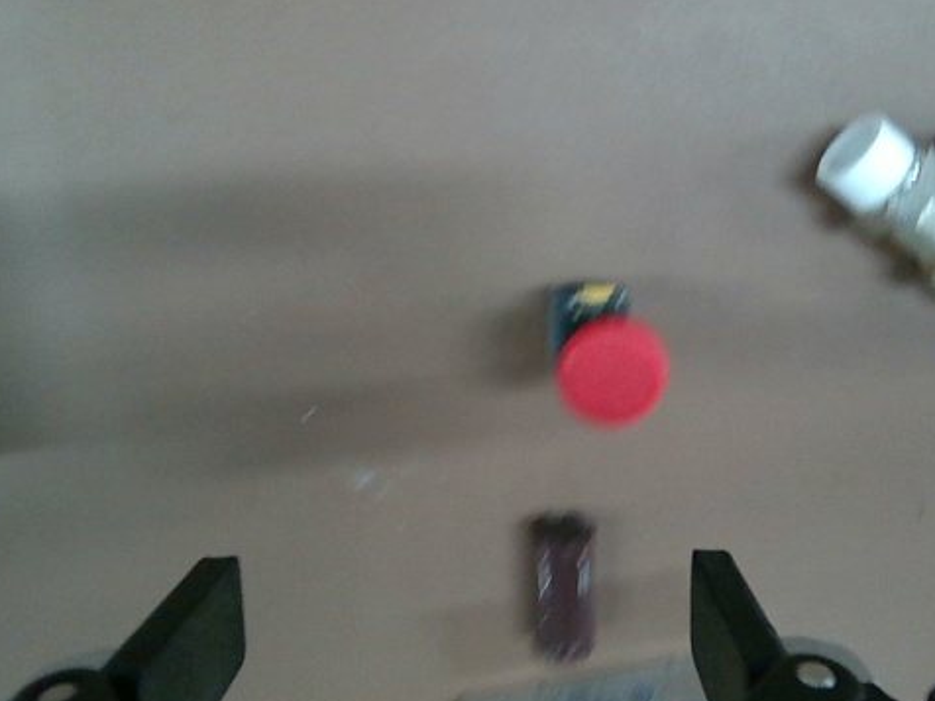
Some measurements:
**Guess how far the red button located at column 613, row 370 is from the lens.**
Somewhere near 26.6cm.

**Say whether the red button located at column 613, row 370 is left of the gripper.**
No

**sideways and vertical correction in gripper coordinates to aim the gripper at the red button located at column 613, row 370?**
Move 4.3cm right and 2.3cm up.

